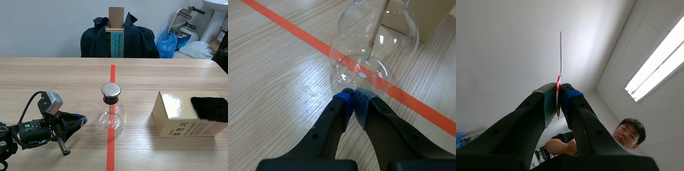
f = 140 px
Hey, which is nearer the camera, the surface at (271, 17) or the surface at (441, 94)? surface at (441, 94)
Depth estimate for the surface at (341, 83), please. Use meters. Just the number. 0.198
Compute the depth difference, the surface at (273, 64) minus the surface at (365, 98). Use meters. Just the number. 0.066
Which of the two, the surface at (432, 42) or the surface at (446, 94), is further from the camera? surface at (432, 42)
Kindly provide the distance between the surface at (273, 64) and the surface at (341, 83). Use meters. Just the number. 0.097
